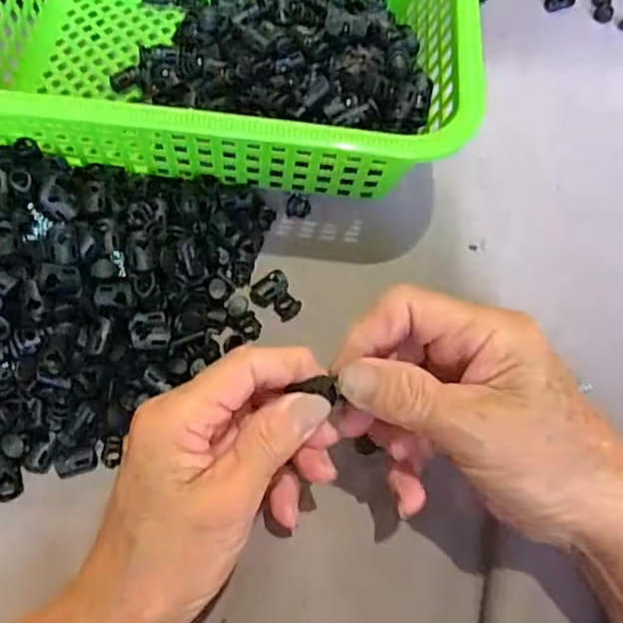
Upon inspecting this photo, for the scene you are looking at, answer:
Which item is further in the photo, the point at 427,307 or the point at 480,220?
the point at 480,220

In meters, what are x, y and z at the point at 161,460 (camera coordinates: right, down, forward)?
(-0.055, 0.054, 0.229)

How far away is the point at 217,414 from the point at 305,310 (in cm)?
12.3

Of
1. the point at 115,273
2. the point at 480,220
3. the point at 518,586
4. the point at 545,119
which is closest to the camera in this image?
the point at 518,586

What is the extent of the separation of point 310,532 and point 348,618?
38 millimetres

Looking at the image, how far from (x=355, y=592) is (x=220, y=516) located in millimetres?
87

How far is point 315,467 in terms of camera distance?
263 mm

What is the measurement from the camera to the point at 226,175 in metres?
0.359

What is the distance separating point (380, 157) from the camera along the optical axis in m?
0.328

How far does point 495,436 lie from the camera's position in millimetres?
231

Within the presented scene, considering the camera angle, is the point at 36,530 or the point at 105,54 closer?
the point at 36,530

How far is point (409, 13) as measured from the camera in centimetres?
43.7

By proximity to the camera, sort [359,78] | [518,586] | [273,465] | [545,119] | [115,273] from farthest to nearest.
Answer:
[545,119]
[359,78]
[115,273]
[518,586]
[273,465]

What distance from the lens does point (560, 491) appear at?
22.8 cm

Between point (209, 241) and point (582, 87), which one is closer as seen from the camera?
point (209, 241)

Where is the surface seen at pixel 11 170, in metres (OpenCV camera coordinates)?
(-0.160, -0.075, 0.326)

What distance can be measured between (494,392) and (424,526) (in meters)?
0.092

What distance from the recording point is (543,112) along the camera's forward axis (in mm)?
434

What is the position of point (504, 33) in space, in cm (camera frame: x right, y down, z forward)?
(13.8, -20.1, 47.3)

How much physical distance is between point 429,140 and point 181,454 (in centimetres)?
19.5

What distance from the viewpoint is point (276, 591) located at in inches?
10.84

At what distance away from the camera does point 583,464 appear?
9.00 inches

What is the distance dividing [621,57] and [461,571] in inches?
14.59
